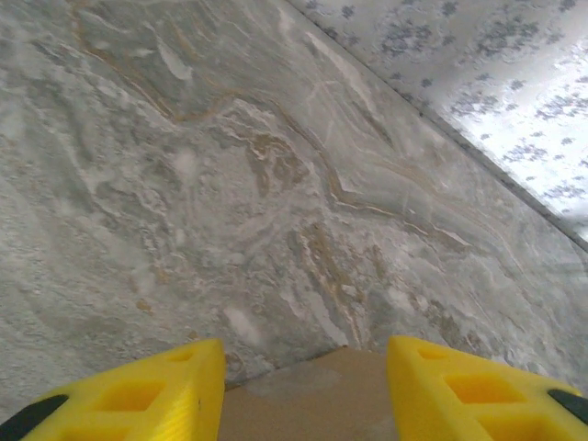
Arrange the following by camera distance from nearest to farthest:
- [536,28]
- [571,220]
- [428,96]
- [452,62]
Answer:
1. [536,28]
2. [452,62]
3. [428,96]
4. [571,220]

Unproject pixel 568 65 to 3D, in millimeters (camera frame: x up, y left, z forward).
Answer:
(143, -248, 327)

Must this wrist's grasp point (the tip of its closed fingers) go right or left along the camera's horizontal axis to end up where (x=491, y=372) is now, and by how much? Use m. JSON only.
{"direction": "right", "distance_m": 0.036}

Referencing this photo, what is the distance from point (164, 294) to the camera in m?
0.212

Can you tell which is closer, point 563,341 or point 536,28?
point 536,28

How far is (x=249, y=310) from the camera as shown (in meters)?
0.241

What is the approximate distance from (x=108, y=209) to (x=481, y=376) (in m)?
0.198

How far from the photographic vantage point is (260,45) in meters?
0.283

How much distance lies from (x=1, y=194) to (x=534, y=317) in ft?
1.831

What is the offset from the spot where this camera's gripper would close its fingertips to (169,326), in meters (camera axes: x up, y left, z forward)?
(-0.027, 0.077, 0.117)

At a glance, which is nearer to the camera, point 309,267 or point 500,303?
point 309,267

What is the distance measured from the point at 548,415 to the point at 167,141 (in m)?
0.226

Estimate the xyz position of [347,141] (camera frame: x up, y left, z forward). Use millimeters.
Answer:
(70, -44, 321)

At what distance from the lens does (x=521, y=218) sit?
49.1 centimetres

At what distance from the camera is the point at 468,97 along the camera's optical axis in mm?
389

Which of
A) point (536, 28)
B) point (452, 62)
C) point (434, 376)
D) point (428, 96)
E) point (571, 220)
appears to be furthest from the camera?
point (571, 220)

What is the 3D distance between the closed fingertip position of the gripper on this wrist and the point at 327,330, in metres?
0.189

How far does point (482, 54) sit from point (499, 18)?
0.037 meters

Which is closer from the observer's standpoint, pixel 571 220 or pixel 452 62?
pixel 452 62

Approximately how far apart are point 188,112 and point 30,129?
8.9 centimetres

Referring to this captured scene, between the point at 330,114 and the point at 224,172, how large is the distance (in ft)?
0.391

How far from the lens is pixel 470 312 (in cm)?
38.6

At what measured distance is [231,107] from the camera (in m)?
0.258

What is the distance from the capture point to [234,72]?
265 millimetres

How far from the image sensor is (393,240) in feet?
1.097

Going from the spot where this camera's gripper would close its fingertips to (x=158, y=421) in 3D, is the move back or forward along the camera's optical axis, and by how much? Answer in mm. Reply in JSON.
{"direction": "back", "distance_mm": 37}

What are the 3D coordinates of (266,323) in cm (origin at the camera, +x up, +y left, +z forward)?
(-7.0, 2.2, 24.6)
